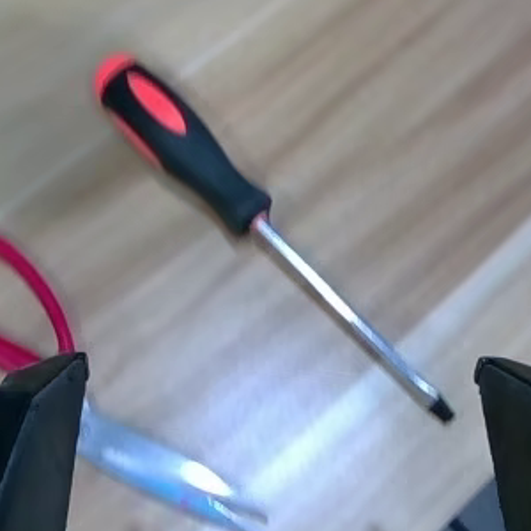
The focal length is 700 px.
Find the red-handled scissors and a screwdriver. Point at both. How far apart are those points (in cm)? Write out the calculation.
Red-handled scissors: pixel (128, 455), depth ≈ 23.1 cm
Screwdriver: pixel (144, 107), depth ≈ 25.3 cm
Gap across the image ≈ 12.3 cm
Depth gap = 25.3 - 23.1 = 2.2 cm
Straight-line distance = sqrt(gap across the image^2 + depth gap^2) = sqrt(12.3^2 + 2.2^2) = 12.5 cm
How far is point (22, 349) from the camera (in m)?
0.245
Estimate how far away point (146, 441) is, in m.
0.231
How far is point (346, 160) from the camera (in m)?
0.266
